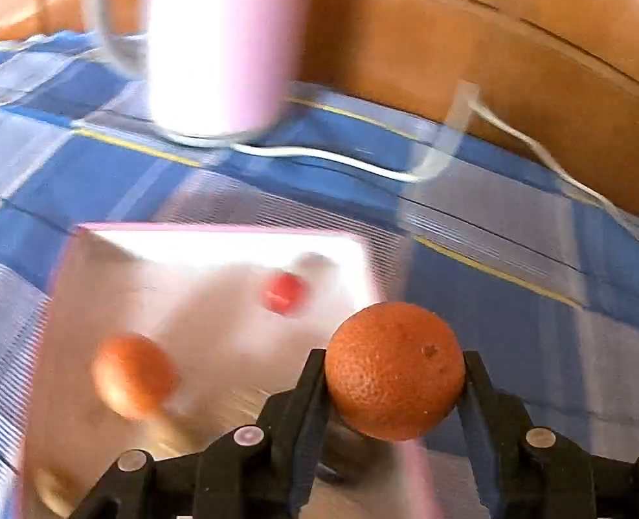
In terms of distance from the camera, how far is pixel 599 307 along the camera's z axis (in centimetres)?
29.6

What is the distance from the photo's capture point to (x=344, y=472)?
0.530ft

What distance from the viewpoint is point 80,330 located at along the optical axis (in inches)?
8.13

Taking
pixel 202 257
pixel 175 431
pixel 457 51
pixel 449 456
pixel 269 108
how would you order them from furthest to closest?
pixel 457 51, pixel 269 108, pixel 202 257, pixel 449 456, pixel 175 431

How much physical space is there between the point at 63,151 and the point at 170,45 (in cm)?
14.9

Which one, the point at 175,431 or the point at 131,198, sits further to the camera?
the point at 131,198

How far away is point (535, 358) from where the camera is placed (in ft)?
0.822

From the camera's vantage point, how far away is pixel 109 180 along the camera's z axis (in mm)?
299

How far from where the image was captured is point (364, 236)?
0.297 m

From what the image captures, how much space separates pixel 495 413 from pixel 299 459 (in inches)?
1.73

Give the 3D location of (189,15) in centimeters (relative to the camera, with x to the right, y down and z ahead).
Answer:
(-10.9, -18.4, 25.4)

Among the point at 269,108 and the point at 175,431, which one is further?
the point at 269,108

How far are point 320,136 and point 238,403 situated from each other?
0.906ft

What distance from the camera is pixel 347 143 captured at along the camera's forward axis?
0.377 metres

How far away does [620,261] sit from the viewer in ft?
1.103

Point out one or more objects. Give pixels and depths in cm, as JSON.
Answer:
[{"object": "pink tray", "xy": [215, 230], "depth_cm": 23.9}, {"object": "small red fruit", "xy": [283, 294], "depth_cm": 22.4}, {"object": "orange", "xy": [396, 371], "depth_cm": 9.1}, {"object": "pink kettle", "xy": [221, 6], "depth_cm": 25.2}]

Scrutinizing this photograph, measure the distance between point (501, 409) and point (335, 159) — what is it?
29.8cm

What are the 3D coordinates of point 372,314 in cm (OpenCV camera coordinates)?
(1.4, 1.5, 10.4)
